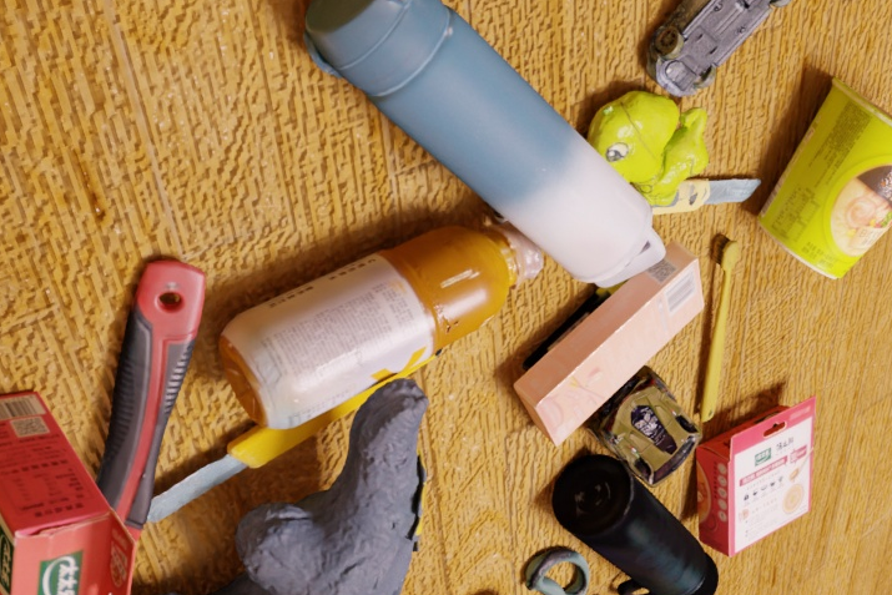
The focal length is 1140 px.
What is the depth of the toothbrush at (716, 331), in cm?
93.0
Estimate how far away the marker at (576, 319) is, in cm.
80.9
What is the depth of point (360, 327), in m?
0.61
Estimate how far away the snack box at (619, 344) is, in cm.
82.4
